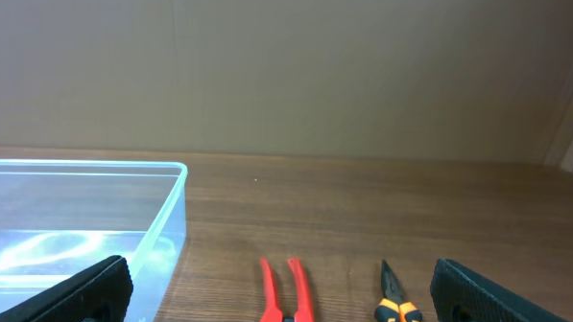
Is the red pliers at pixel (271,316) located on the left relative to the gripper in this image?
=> yes
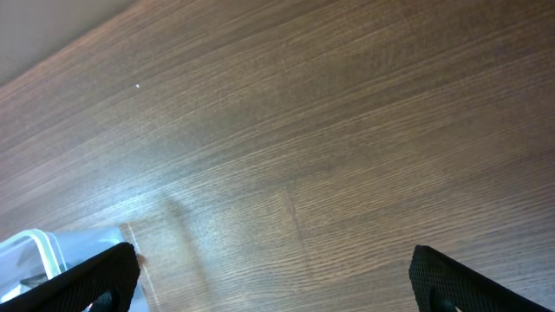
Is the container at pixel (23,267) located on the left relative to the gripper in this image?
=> yes
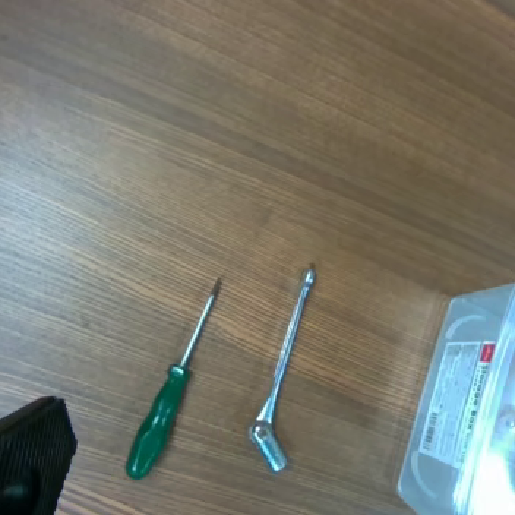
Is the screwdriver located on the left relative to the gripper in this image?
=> yes
